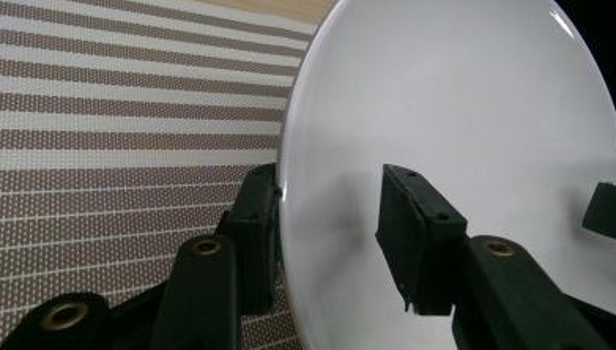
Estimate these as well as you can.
[INFO] distance from camera to the plate seen at (x=474, y=145): 15.9cm
[INFO] closer one (the spot at (x=276, y=98), the spot at (x=388, y=10)): the spot at (x=388, y=10)
[INFO] lens-to-spot at (x=11, y=300) distance: 13.4cm
